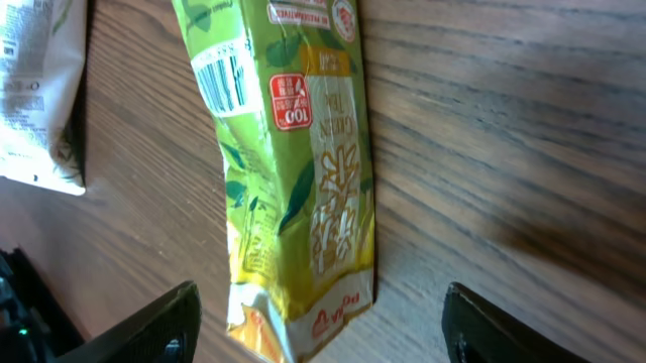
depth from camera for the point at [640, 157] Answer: About 87 mm.
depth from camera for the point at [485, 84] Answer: About 104 mm.
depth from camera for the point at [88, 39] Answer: About 243 mm.
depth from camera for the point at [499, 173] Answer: About 106 mm.
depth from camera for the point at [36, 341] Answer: About 370 mm.
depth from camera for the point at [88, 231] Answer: About 308 mm.
